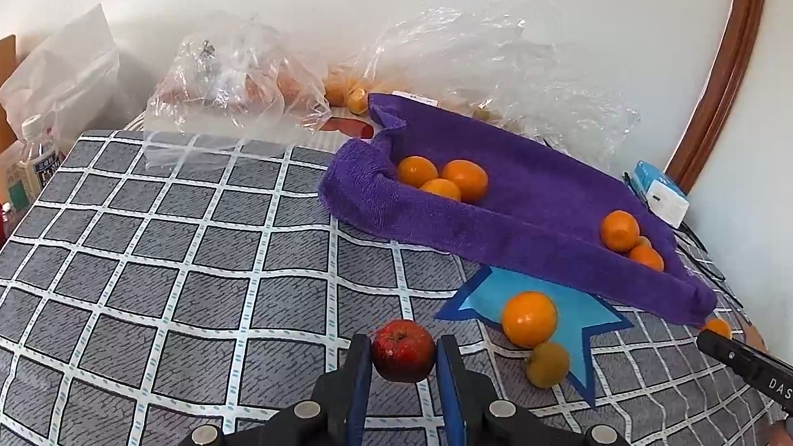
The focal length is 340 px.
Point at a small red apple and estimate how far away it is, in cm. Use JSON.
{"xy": [403, 350], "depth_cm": 11.1}
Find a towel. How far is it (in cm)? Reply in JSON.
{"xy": [540, 201], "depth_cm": 32.7}
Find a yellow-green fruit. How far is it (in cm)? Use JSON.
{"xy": [546, 363], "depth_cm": 15.9}
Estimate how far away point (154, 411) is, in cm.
10.1
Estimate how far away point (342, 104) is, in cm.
39.5
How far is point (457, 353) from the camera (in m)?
0.10
